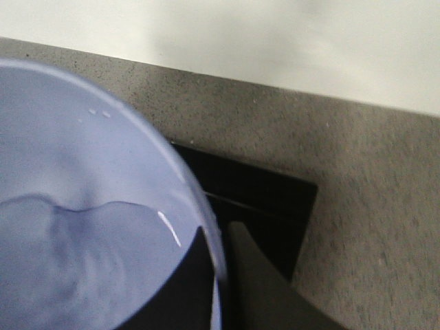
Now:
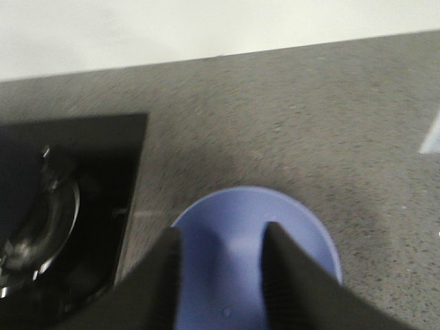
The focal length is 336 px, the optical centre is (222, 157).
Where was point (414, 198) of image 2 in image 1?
out of view
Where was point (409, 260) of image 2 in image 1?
out of view
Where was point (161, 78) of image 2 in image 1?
[343, 129]
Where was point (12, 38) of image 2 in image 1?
[167, 30]
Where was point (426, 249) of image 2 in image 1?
out of view
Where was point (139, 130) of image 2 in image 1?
[303, 210]
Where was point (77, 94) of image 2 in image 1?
[227, 117]
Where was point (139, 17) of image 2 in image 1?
[347, 48]
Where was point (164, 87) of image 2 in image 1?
[346, 146]
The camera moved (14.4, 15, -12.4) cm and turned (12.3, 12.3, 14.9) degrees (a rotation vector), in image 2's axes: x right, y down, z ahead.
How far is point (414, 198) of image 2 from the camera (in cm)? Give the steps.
Same point in image 1: out of view, so can't triangulate
Depth ≈ 35.1 cm
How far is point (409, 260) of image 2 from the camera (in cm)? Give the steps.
Same point in image 1: out of view, so can't triangulate
Depth ≈ 32.0 cm
